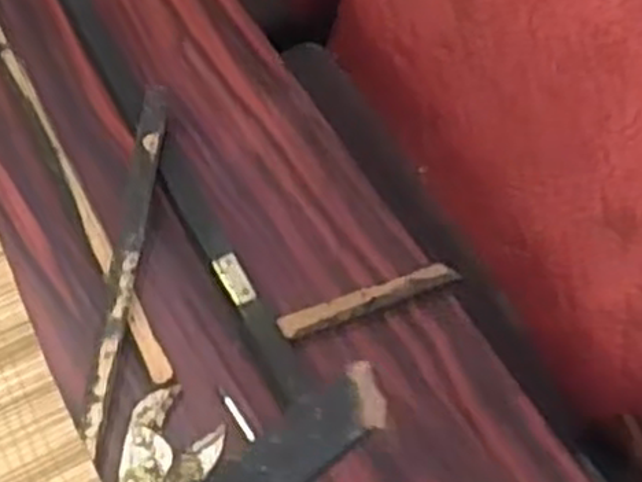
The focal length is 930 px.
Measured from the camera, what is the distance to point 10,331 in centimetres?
66.0

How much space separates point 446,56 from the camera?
899mm

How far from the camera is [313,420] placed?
0.275 m

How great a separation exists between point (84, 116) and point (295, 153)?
179 millimetres

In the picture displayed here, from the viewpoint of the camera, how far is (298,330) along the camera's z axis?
2.290 feet

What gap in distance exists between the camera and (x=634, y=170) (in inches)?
30.24

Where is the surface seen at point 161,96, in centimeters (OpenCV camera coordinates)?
(-12.6, -11.5, 73.6)

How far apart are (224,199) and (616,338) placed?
363 millimetres

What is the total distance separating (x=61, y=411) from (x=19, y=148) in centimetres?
22.7

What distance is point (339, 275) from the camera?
0.744 m

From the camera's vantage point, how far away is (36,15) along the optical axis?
0.782m

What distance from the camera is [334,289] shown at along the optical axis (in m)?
0.735

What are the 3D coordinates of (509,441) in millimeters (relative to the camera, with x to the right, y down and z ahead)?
(132, 148, 737)

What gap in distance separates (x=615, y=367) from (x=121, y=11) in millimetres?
535

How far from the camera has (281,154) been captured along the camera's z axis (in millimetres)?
790

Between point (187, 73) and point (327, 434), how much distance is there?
0.577m

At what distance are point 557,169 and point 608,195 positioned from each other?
53 mm

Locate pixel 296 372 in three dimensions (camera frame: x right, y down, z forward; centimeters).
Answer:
(-1.9, 9.5, 68.6)
